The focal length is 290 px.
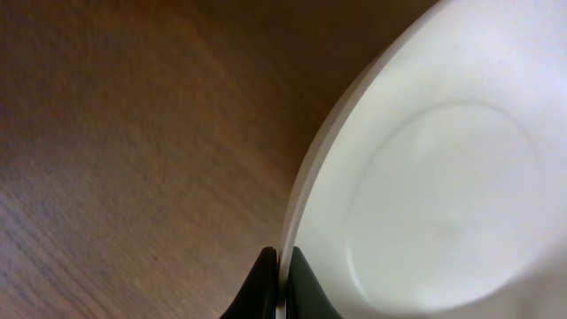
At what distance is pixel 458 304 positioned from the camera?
0.149 metres

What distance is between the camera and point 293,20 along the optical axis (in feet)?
0.516

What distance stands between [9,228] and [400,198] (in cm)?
20.8

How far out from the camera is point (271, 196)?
16.8 centimetres

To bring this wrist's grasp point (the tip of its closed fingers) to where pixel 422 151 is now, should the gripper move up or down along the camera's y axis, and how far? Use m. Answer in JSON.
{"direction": "up", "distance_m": 0.037}

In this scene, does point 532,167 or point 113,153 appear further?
point 113,153

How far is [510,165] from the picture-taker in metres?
0.136

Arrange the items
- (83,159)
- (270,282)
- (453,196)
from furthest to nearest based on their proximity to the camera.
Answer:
1. (83,159)
2. (453,196)
3. (270,282)

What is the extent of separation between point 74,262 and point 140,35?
13.3cm

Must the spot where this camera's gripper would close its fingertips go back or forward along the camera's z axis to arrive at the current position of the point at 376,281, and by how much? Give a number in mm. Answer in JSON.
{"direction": "forward", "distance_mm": 43}

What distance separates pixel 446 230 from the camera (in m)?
0.140

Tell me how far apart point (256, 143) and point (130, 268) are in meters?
0.103

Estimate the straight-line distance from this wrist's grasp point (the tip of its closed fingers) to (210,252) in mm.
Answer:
87

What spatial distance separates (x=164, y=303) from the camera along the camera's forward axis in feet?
0.558

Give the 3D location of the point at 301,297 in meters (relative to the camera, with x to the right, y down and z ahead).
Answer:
(0.004, 0.030, 0.062)

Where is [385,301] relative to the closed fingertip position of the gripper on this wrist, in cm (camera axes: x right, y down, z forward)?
(5.1, 3.6, 4.6)

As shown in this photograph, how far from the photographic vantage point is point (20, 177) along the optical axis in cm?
15.5

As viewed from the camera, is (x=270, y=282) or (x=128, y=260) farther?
(x=128, y=260)

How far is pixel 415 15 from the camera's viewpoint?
0.162 m

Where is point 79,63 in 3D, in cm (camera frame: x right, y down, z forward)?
(-10.9, -5.1, 15.1)

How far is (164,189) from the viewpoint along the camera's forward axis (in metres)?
0.162

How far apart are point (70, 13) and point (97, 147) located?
0.070 meters

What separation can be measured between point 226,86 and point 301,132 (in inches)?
1.93

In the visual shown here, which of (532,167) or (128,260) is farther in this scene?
(128,260)

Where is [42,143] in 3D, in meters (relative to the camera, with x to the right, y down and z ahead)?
(-0.132, -0.009, 0.154)

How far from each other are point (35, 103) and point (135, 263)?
10.2 centimetres

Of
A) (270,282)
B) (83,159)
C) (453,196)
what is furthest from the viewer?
(83,159)
